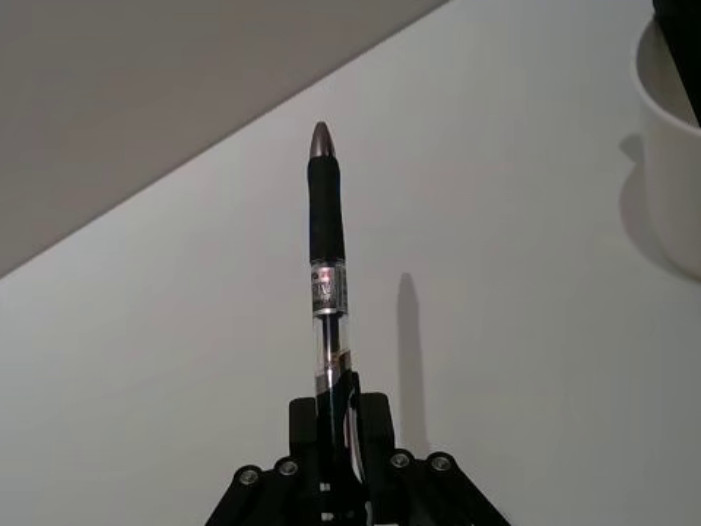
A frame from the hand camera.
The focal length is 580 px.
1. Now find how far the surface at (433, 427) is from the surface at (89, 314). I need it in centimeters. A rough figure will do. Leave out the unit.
24
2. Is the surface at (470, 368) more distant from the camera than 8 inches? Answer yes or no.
Yes
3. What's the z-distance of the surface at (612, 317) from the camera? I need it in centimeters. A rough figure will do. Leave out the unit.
28
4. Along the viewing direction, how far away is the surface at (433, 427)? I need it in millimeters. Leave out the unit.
277
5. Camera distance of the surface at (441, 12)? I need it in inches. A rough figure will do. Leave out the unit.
17
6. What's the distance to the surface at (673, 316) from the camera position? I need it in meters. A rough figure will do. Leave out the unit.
0.27
